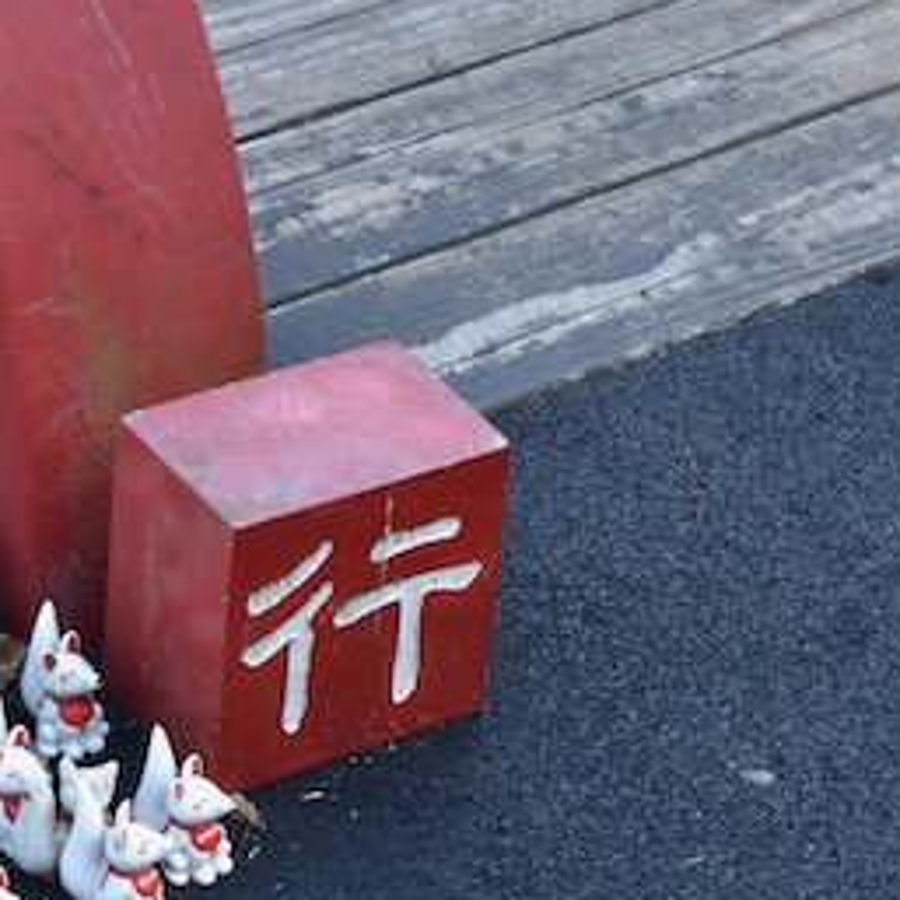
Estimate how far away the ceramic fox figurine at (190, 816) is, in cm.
397.5
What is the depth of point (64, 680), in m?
4.13
